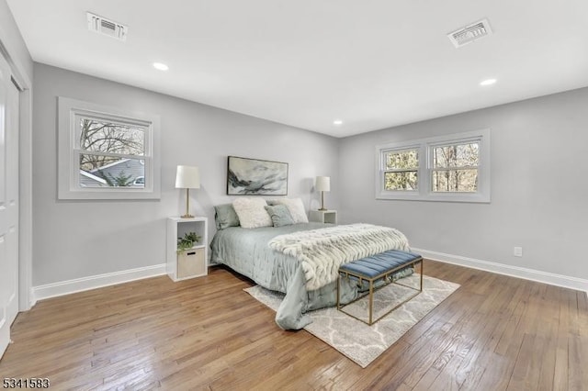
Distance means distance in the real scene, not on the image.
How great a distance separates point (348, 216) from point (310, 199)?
1009mm

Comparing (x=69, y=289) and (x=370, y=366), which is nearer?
(x=370, y=366)

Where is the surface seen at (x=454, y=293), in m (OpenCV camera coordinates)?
(1.84, 1.12, 2.84)

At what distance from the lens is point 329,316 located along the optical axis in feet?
7.48

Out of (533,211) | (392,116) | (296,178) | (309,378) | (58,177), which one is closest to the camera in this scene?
(309,378)

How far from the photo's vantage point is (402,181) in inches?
183

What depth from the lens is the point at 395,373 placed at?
62.7 inches

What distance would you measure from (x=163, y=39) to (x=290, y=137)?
112 inches

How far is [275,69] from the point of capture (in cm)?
260

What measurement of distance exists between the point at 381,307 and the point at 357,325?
0.46 meters

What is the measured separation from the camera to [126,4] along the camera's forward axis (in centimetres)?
172

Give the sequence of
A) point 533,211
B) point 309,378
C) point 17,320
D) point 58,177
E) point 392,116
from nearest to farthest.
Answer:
1. point 309,378
2. point 17,320
3. point 58,177
4. point 533,211
5. point 392,116

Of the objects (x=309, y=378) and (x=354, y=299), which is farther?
(x=354, y=299)

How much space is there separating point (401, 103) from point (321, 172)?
2.20 meters

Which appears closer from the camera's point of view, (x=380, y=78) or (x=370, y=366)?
(x=370, y=366)

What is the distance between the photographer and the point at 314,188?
5.20 metres

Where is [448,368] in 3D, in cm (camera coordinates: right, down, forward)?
(102, 114, 163)

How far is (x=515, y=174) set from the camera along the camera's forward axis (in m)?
3.41

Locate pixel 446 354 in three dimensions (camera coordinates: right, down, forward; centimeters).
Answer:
(109, 114, 178)

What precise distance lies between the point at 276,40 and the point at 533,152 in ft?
11.8

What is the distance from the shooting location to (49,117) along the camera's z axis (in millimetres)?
2590

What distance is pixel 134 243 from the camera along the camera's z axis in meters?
3.08

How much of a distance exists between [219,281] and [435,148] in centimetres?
403
